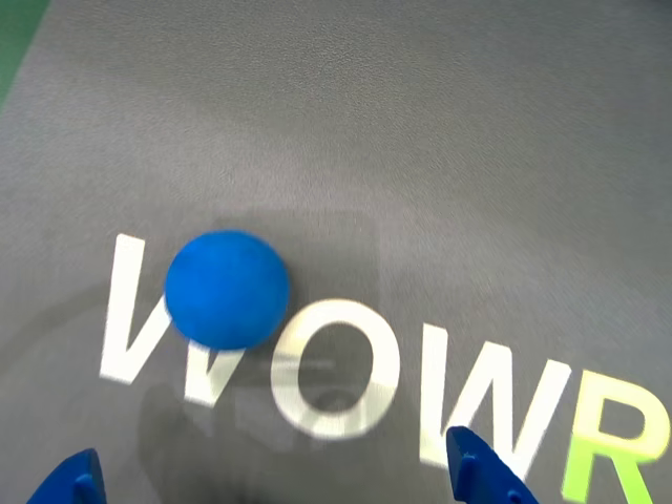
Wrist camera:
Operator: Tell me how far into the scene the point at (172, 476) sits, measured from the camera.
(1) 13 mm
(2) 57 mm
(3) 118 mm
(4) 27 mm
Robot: 3
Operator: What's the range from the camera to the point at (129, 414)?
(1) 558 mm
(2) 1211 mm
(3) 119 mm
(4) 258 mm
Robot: 3
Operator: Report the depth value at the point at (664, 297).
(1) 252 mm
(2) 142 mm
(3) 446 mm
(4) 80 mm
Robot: 2
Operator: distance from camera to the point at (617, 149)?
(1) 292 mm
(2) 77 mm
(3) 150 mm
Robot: 3
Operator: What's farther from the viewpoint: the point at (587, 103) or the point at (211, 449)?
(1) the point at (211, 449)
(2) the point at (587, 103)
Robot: 2
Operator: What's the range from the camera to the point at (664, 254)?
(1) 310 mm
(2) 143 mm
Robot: 2
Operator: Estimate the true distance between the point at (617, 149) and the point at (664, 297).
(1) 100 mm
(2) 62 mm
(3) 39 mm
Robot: 2
